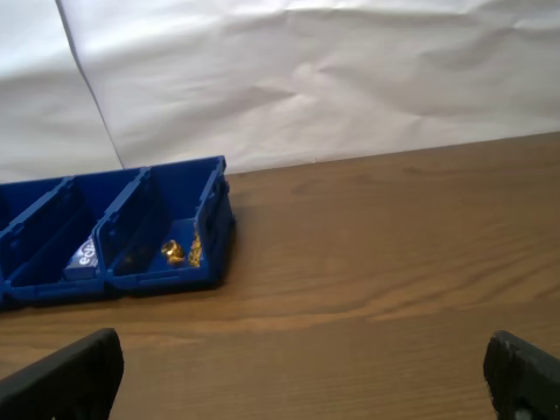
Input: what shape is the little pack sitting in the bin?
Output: boxy, roughly rectangular
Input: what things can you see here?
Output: blue bins, shiny gold items, a small blue and white pack, a wooden table, black gripper fingers
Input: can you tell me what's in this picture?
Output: a row of blue plastic bins sits on a wooden table in front of a white backdrop, with shiny gold items in one bin and a small pack in another, and black gripper fingers at the bottom corners.
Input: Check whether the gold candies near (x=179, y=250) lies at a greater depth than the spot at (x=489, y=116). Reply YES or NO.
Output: NO
